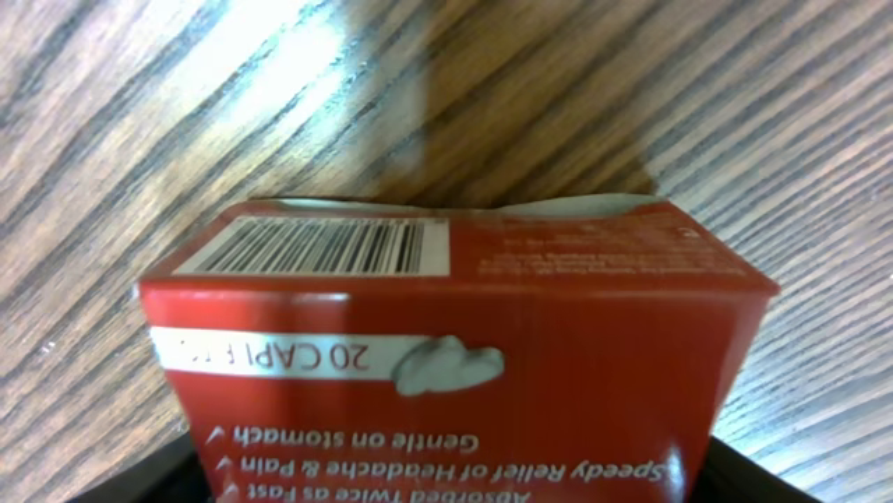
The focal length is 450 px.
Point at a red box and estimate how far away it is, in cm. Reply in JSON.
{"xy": [420, 355], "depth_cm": 5.1}
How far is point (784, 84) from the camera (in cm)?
6.8
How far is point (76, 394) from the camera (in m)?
0.096
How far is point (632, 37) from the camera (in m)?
0.065
